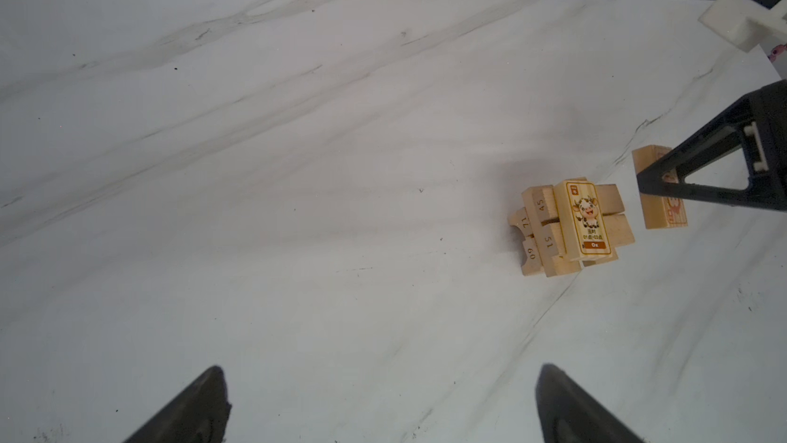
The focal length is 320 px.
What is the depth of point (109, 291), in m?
0.264
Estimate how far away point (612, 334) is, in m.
0.316
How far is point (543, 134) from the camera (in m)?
0.387
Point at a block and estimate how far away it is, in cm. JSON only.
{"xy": [587, 244], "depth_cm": 24.6}
